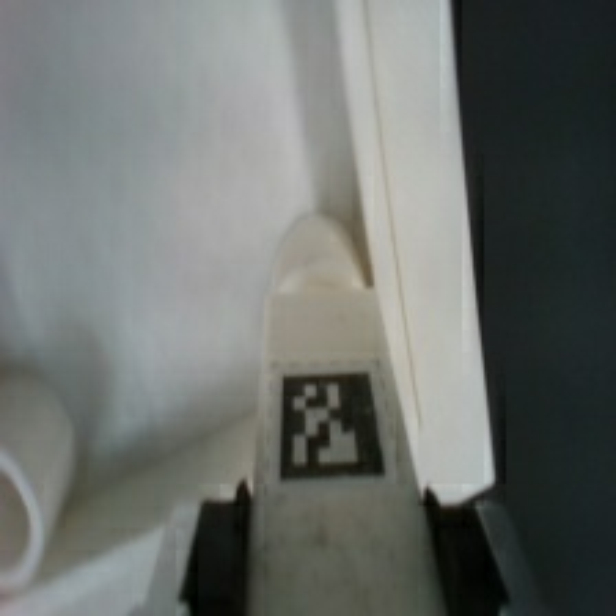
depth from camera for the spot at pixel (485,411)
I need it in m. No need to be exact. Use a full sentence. In camera coordinates, the spot at pixel (485,411) has a depth of 0.14 m.
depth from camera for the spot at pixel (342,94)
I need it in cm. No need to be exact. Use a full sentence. The depth of the spot at pixel (342,94) is 14 cm.
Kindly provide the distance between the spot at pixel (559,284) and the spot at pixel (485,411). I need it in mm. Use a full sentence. The estimated distance from the spot at pixel (485,411) to the spot at pixel (559,284) is 45 mm.
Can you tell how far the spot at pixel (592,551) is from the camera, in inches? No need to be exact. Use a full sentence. Looking through the camera, the spot at pixel (592,551) is about 7 in away.
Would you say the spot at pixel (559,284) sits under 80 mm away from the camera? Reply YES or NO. NO.
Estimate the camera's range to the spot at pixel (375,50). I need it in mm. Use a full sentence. Seen from the camera, the spot at pixel (375,50) lies at a depth of 116 mm.
